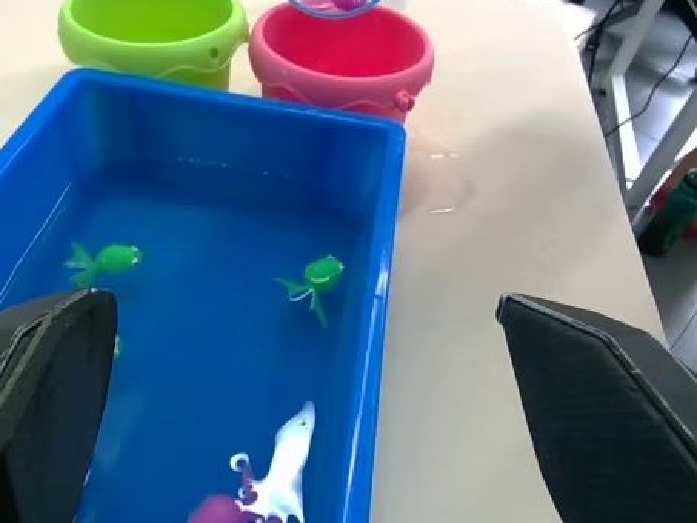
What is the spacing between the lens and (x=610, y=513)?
72mm

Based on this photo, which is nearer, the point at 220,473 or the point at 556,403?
the point at 556,403

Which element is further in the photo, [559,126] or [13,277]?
[559,126]

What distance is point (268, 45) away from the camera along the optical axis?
38.9 centimetres

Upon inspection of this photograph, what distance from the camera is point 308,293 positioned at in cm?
31.9

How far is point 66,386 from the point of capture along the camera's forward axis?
7.0cm

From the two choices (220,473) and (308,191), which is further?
(308,191)

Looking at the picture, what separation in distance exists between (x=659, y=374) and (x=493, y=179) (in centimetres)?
39.7

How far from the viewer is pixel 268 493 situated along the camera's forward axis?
0.235m

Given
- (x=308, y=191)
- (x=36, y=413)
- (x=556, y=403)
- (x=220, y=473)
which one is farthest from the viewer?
(x=308, y=191)

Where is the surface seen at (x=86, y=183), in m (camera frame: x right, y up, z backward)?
(-0.157, 0.047, -0.351)

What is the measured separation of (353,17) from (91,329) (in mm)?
377

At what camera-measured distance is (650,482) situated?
2.57 inches

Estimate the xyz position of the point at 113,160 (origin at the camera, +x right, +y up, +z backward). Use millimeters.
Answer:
(-146, 62, -363)

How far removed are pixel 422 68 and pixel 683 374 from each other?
33.2 centimetres

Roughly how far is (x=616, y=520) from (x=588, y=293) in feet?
1.085

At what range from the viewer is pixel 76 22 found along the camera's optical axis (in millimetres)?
371

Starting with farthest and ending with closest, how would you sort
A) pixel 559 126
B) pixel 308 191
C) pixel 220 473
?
pixel 559 126 > pixel 308 191 > pixel 220 473

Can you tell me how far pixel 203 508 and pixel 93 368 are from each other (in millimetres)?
161

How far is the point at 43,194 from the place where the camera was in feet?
1.032

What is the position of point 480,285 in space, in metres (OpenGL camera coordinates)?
(0.077, -0.015, -0.366)

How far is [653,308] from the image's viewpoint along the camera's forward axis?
0.382 m
